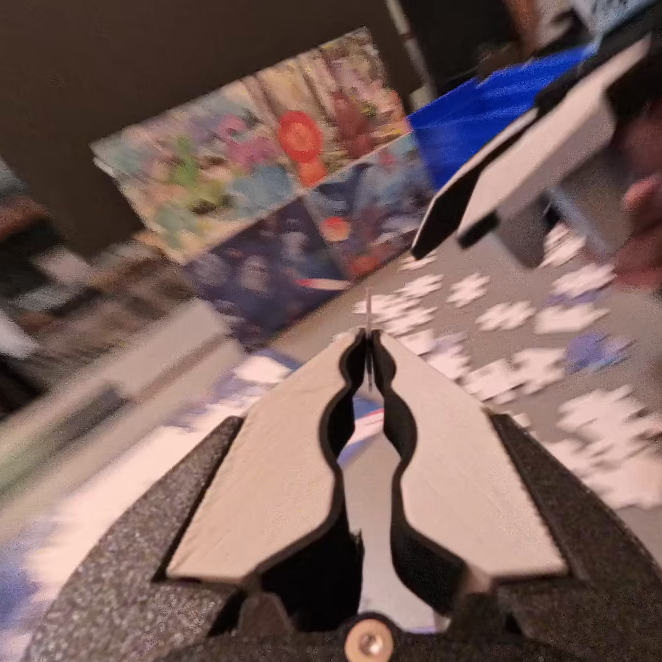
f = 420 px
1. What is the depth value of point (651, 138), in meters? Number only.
0.161
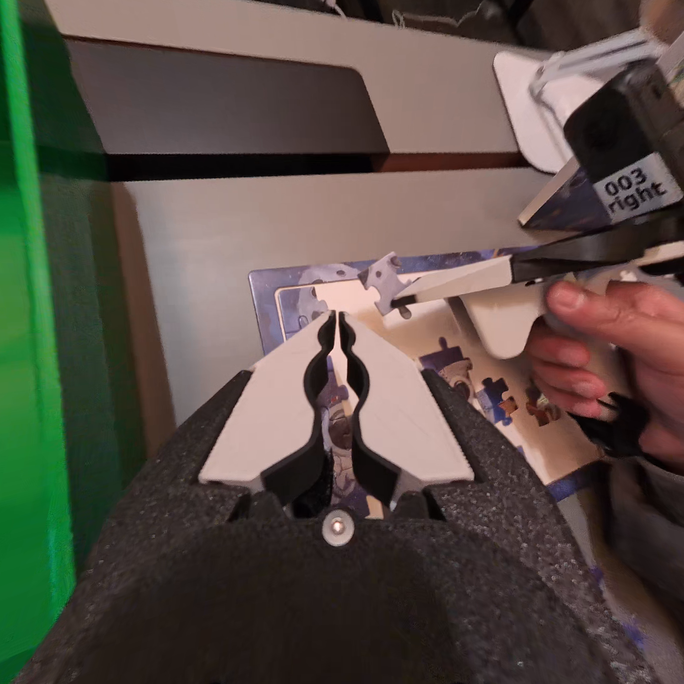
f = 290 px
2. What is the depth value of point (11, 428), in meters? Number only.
0.140
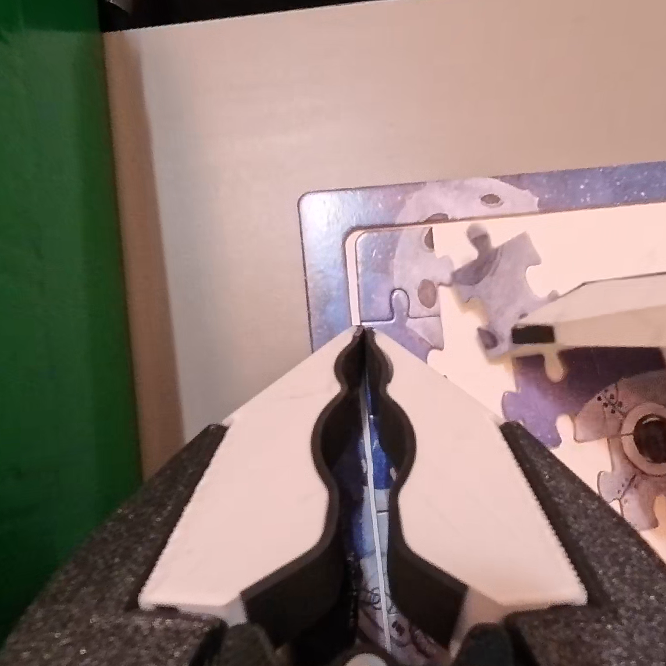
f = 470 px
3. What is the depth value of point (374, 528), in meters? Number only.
0.145
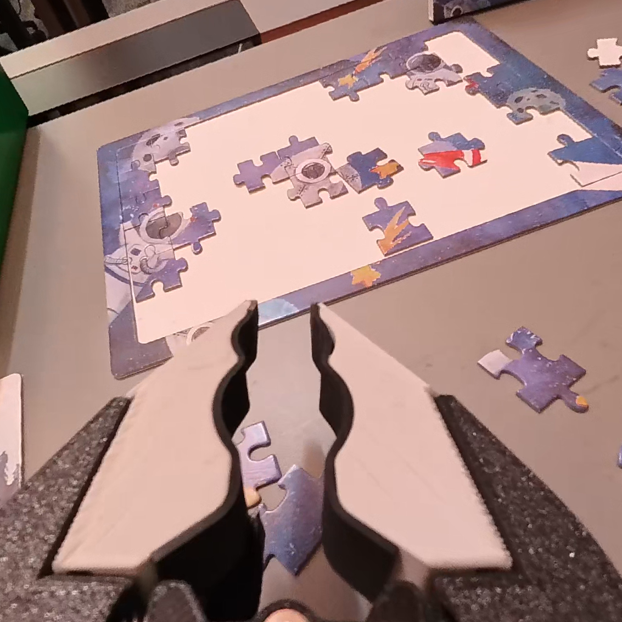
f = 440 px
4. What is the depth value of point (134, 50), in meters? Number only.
0.442
